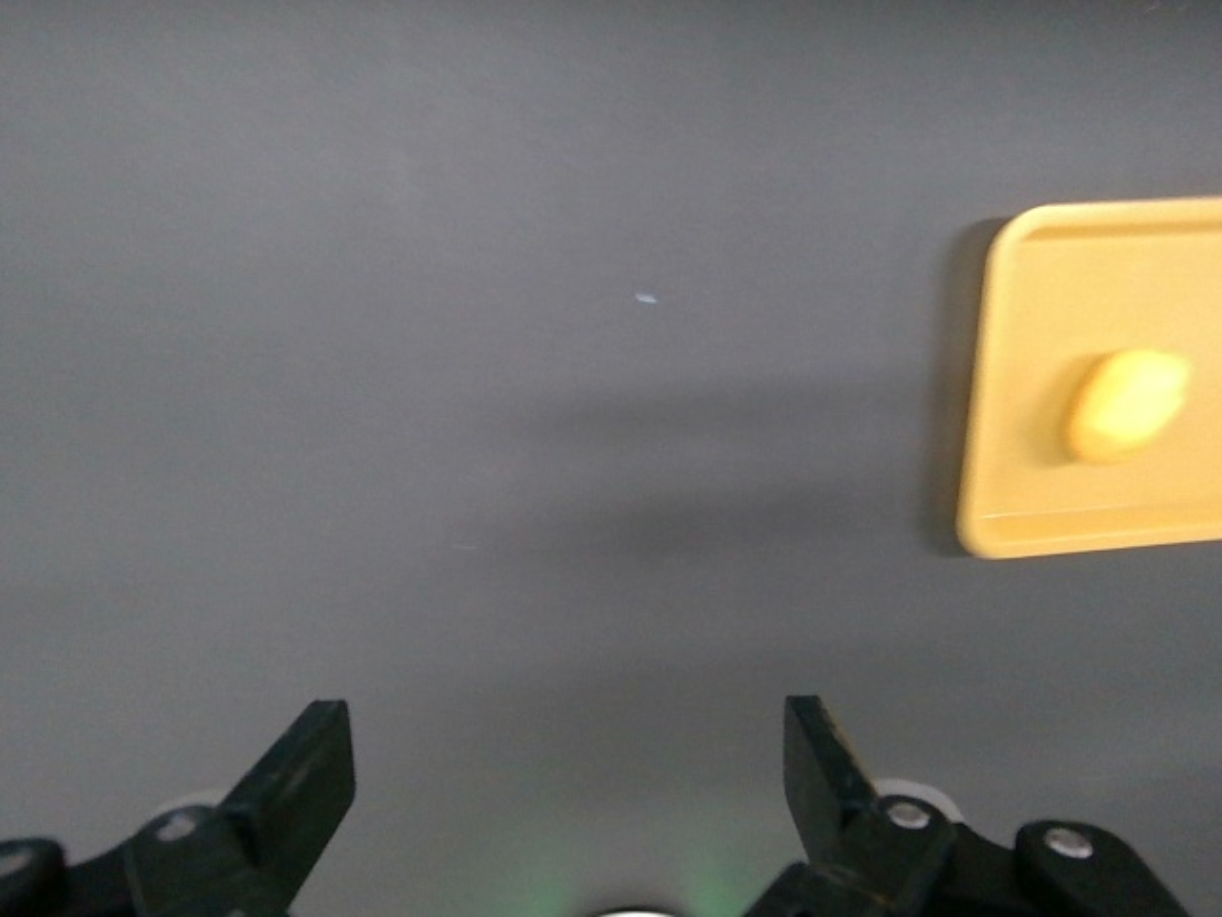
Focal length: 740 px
**Question:** Is the potato narrow enough for a parallel gripper with a 36 mm stroke? (Y/N)
**Answer:** N

**Question:** To place the potato at the horizontal centre of the image, should we move it left or right?
**Answer:** left

**Question:** If the tray seen at 1012,383 marks the destination, how far should the potato seen at 1127,405 travel left/right, up/down and forward/back as the camera sees it? Measure in mm. Roughly is fine.
**Answer:** left by 74 mm, then up by 19 mm, then forward by 19 mm

